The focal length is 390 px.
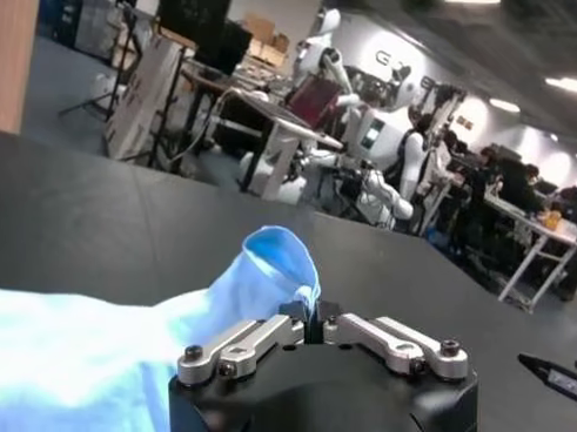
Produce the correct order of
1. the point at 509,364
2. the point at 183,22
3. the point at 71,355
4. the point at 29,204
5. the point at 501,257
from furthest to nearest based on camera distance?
1. the point at 501,257
2. the point at 183,22
3. the point at 509,364
4. the point at 29,204
5. the point at 71,355

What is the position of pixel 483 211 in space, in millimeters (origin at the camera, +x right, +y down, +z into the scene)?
(1625, -35, 3173)

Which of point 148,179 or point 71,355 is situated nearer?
point 71,355

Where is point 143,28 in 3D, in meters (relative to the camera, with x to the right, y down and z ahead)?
(-1.187, -1.539, 3.169)

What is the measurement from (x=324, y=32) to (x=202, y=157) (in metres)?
1.487

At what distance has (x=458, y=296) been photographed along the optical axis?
668 mm

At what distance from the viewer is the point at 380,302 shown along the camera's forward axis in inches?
20.53

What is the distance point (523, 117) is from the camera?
5.786 m

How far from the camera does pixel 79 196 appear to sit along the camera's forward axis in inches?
17.17

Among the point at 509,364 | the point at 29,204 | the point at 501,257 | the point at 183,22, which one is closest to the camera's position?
the point at 29,204

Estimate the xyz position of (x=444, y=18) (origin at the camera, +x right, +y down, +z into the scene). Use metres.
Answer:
(2.420, -3.060, 5.891)

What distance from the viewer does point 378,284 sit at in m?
0.571

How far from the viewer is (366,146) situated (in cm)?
204.5

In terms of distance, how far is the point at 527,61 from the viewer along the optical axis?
5589mm

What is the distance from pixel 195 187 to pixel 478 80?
21.551 ft

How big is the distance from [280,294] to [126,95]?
290.1cm

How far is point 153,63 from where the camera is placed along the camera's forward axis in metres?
2.431

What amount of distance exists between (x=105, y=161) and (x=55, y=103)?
317.7 cm

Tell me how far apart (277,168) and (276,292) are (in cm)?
167.2

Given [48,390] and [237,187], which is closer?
[48,390]

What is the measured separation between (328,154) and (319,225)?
5.397 feet

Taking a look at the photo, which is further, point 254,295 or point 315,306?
point 254,295

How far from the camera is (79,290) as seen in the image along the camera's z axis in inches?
12.31
